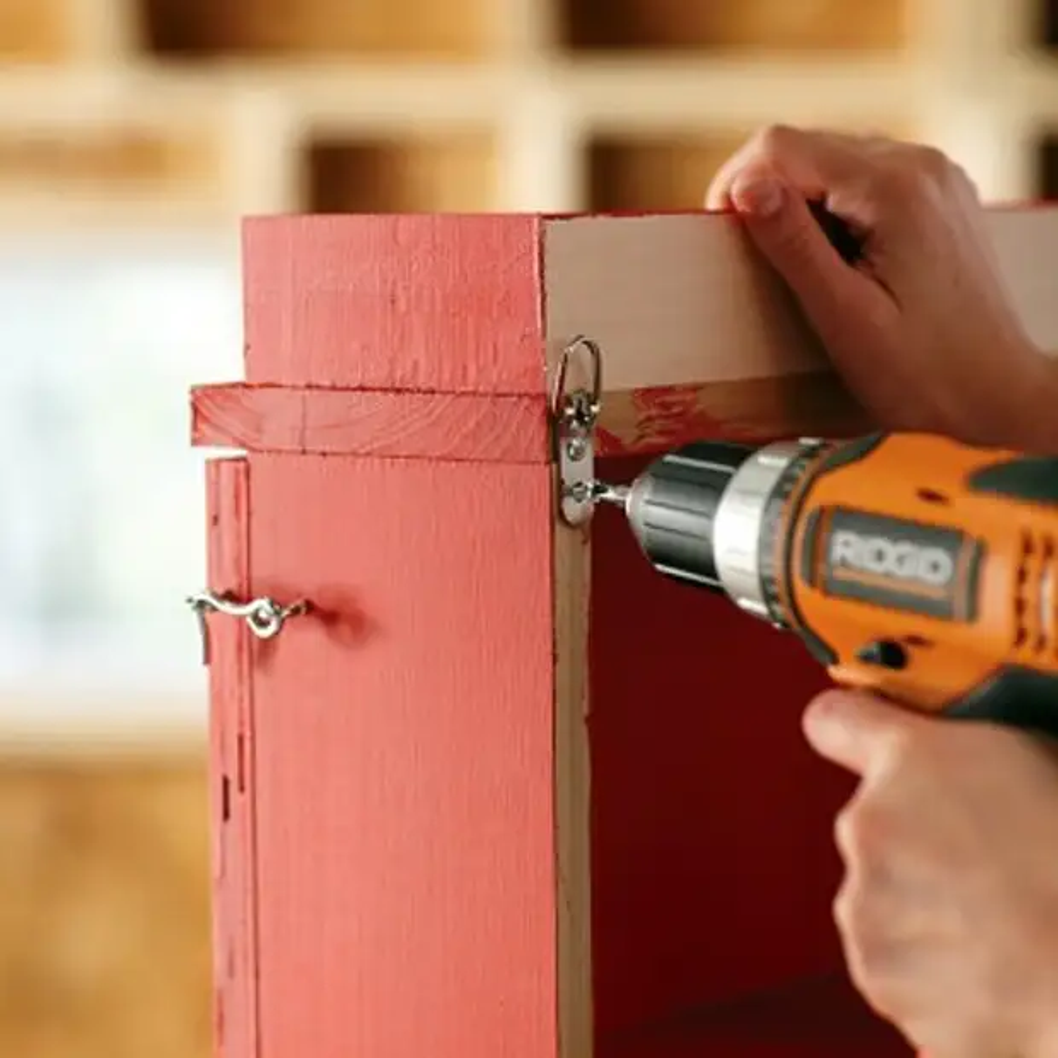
Query: Farther one, the point at (731, 813) or the point at (656, 512)?
Result: point at (731, 813)
Query: Farther one, the point at (751, 895) or the horizontal red plank located at (372, 422)?
Result: point at (751, 895)
Query: How far does the camera sit from the point at (715, 261)? I need it in cm.
Result: 113.2
Query: Could you tell me how far apart the point at (731, 813) and the horizontal red plank located at (372, 422) really are? I need it in cm.
Result: 24.5
